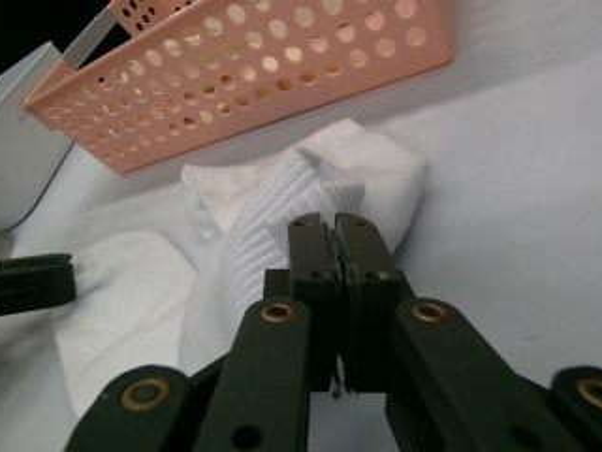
In the comparison between the surface at (401, 206) and the surface at (147, 49), the closer to the camera is the surface at (401, 206).
The surface at (190, 242) lies at roughly 227 millimetres from the camera.
Measured in 3D, the distance from the surface at (559, 70) to the surface at (190, 242) is 193 millimetres.
The camera depth at the surface at (64, 155) is 436 millimetres.
